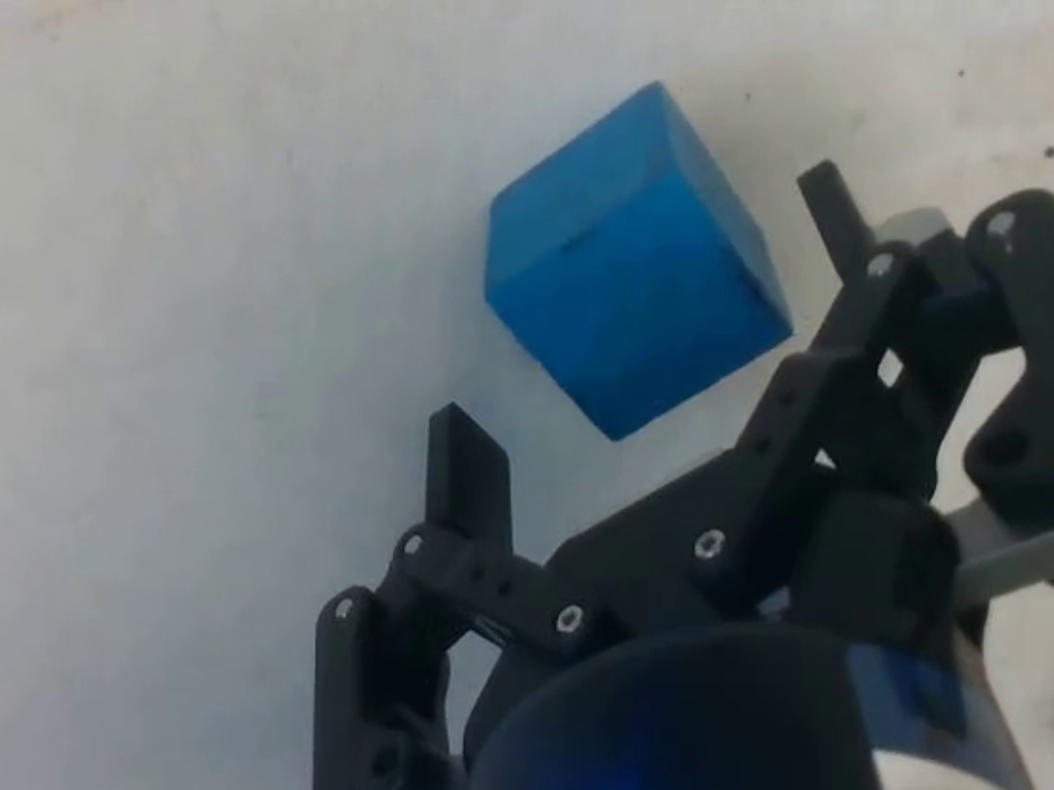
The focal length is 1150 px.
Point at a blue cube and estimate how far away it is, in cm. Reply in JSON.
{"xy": [631, 274], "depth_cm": 24.0}
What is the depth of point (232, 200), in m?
0.287
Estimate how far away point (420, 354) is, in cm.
31.3
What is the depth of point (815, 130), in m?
0.274
